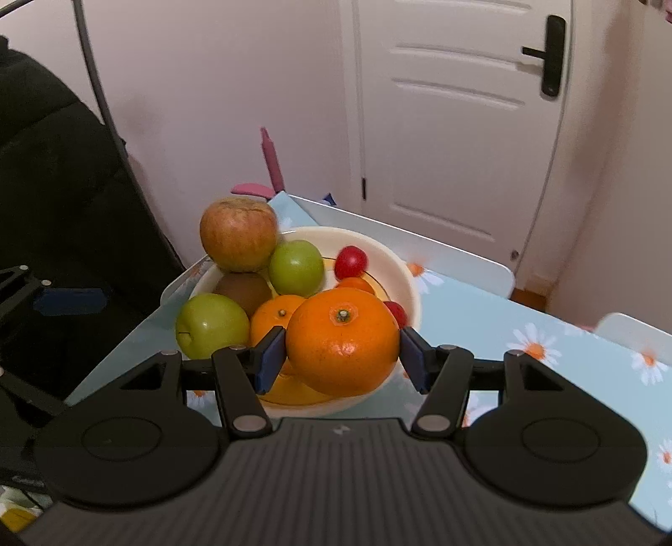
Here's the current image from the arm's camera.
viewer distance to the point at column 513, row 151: 36.7 inches.
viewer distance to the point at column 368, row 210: 59.2 inches.
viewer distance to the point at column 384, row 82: 41.4 inches.
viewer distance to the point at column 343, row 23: 37.3 inches.
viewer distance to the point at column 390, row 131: 46.1 inches.
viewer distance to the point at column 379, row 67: 40.1 inches.
